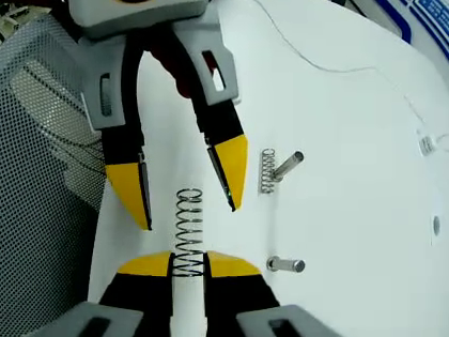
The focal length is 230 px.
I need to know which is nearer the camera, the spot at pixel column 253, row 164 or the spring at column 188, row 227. The spring at column 188, row 227
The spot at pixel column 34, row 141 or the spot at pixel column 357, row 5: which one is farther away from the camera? The spot at pixel column 357, row 5
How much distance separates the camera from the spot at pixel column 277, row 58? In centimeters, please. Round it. Approximately 34 cm
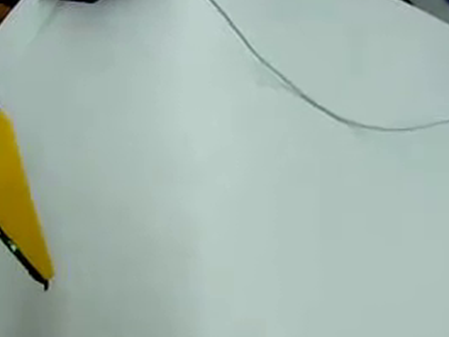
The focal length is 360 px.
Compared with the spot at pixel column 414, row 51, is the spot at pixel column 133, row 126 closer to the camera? Yes
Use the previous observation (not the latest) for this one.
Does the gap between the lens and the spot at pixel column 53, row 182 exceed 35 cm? No
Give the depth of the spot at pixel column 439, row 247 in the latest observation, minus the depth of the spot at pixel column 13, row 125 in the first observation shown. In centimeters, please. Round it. 8 cm
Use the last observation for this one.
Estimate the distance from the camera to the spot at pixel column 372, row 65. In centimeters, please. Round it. Approximately 34 cm
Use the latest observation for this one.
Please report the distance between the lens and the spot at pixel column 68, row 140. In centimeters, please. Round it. Approximately 21 cm
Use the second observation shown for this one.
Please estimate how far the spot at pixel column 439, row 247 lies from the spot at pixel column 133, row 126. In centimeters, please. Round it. Approximately 22 cm
